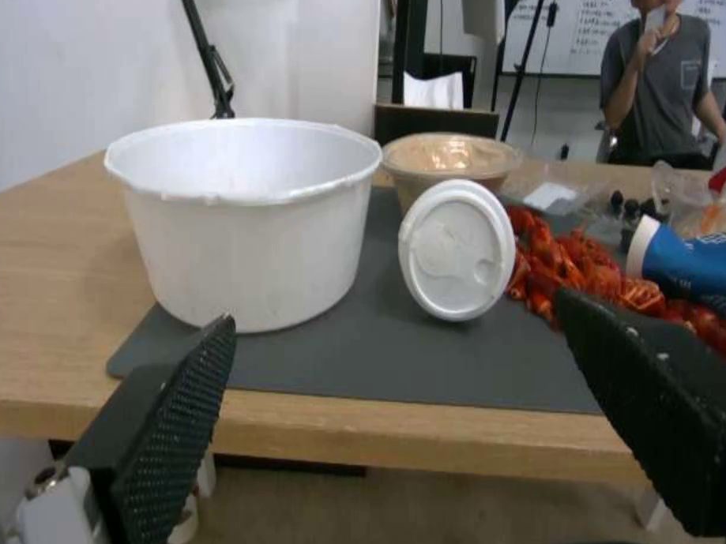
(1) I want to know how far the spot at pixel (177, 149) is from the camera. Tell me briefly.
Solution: The range from the camera to the spot at pixel (177, 149) is 42 cm.
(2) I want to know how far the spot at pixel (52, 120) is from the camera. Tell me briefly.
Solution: The range from the camera to the spot at pixel (52, 120) is 85 cm.
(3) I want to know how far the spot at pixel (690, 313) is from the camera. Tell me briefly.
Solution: The range from the camera to the spot at pixel (690, 313) is 31 cm.
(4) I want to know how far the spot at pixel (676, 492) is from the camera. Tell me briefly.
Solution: The range from the camera to the spot at pixel (676, 492) is 8 cm.
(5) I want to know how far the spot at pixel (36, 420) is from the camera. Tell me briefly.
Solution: The range from the camera to the spot at pixel (36, 420) is 25 cm.
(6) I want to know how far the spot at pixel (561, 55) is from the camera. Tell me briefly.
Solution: The range from the camera to the spot at pixel (561, 55) is 241 cm.
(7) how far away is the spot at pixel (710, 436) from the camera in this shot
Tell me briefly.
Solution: The estimated depth of the spot at pixel (710, 436) from the camera is 7 cm.
